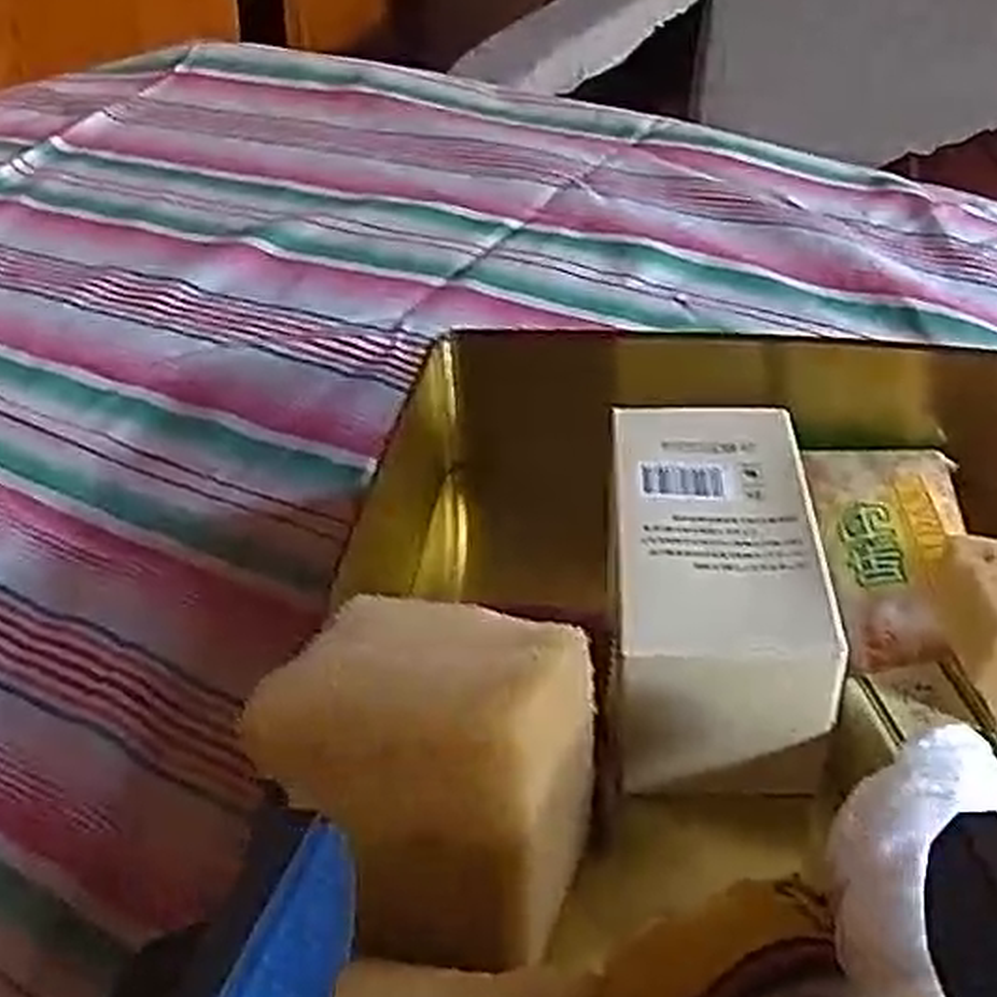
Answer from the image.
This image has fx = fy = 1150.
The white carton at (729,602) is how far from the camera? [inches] 10.3 inches
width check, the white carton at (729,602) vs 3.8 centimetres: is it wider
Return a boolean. true
